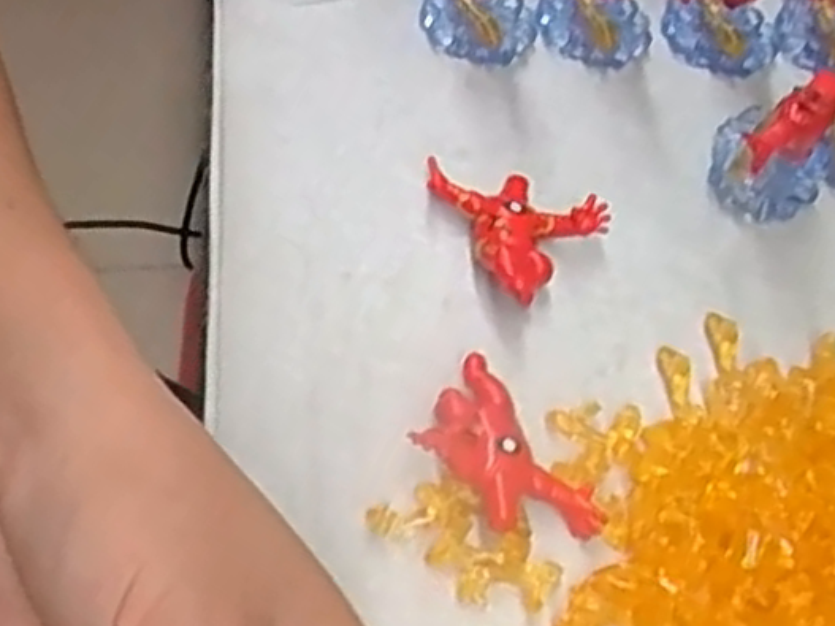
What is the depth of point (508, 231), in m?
0.29
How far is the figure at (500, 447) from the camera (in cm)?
25.8
